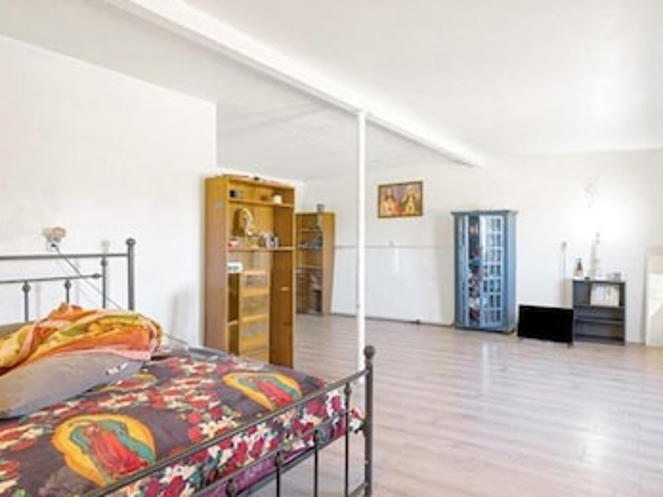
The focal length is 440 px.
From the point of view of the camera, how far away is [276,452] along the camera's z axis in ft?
6.20

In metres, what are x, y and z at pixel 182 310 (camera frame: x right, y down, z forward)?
(-1.17, 0.53, 4.14)

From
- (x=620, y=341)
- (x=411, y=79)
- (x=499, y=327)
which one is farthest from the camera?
(x=499, y=327)

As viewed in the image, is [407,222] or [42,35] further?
[407,222]

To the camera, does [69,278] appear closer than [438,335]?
Yes

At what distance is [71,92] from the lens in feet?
11.4

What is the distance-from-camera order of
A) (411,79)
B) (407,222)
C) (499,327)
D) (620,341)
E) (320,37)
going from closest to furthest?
(320,37) → (411,79) → (620,341) → (499,327) → (407,222)

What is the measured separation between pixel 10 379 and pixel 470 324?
17.3ft

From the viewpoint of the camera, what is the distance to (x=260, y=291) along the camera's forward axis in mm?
4447

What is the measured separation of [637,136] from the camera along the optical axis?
4.36 meters

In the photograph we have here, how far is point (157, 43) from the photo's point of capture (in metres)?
3.11

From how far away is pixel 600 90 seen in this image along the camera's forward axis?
10.3 feet

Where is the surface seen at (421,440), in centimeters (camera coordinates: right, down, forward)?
(62, 126, 281)

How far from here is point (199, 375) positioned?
7.69 feet

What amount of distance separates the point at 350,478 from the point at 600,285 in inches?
174

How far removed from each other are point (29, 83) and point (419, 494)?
135 inches

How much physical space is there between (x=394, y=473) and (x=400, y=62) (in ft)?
8.64

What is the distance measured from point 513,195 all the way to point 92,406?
560cm

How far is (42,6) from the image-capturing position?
2.78 meters

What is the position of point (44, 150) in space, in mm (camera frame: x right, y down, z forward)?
(-1760, -638, 3381)

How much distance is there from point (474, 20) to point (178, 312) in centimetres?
325

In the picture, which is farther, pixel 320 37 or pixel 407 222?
pixel 407 222

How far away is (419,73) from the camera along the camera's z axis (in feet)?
10.5
